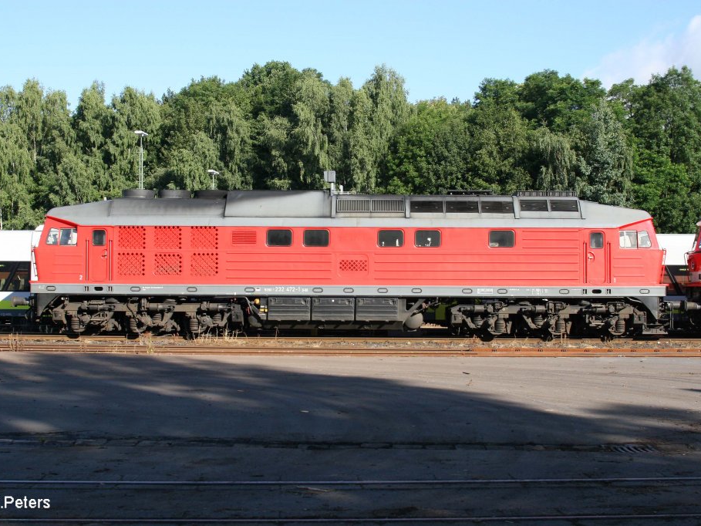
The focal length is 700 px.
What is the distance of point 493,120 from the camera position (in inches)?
2228

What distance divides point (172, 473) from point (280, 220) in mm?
13784

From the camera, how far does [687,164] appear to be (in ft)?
174

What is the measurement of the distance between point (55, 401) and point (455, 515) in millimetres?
8743

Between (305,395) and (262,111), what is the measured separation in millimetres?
64958

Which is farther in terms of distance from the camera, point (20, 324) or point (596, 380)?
point (20, 324)

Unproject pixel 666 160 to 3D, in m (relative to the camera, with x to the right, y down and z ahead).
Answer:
(22.66, -7.32, 50.09)

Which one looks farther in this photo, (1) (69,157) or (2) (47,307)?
(1) (69,157)

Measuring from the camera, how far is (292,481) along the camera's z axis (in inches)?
358

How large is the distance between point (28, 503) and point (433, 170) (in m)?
47.2

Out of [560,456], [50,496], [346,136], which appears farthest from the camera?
[346,136]

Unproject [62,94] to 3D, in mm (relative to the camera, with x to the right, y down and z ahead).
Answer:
(-27656, -16203, 67049)

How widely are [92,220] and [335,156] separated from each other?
1288 inches

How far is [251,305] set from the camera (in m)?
22.8

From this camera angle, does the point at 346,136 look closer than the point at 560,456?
No

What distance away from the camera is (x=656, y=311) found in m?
22.5

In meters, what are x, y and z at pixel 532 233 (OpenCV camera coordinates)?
(5.84, -0.95, 22.41)

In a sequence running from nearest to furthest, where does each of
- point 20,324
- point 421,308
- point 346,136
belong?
1. point 421,308
2. point 20,324
3. point 346,136

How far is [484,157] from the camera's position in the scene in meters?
51.3

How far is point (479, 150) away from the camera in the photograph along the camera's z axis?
173ft

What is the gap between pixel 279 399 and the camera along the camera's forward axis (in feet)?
45.7

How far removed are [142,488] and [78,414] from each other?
4223 millimetres

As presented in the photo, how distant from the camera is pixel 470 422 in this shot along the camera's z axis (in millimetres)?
12272
